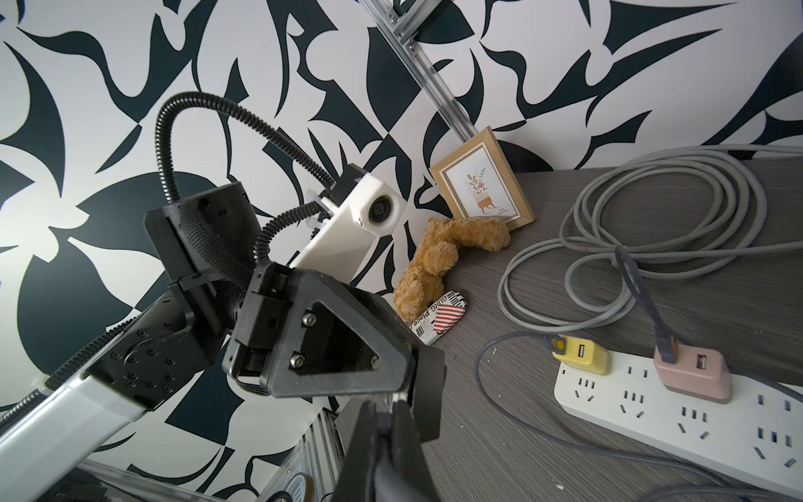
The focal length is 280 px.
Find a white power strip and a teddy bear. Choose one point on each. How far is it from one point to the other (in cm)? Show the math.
White power strip: at (623, 405), depth ≈ 28.6 cm
Teddy bear: at (483, 232), depth ≈ 55.9 cm
Gap across the image ≈ 18.9 cm
Depth gap = 55.9 - 28.6 = 27.3 cm
Distance = sqrt(gap across the image^2 + depth gap^2) = sqrt(18.9^2 + 27.3^2) = 33.2 cm
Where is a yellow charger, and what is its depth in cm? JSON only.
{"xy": [584, 356], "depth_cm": 29.2}
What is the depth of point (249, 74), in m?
0.524
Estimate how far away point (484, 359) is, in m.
0.465
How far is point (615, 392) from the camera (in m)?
0.296
